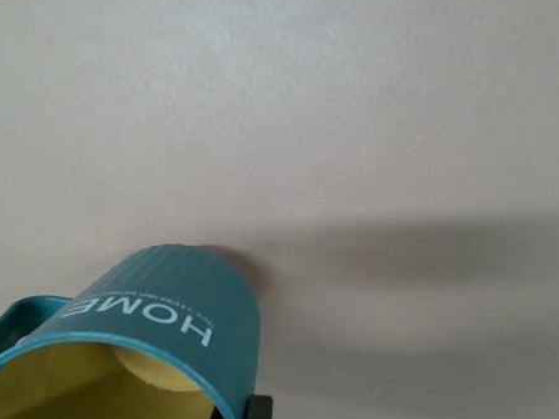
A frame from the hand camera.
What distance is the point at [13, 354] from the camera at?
The depth is 4.9 in.

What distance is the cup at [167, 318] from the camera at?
The depth is 5.4 in.

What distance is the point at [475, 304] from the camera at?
The depth is 8.9 in.

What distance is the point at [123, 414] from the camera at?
The depth is 7.8 in.

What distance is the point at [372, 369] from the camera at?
The depth is 9.3 in.

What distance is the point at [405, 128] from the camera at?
The depth is 8.6 in.

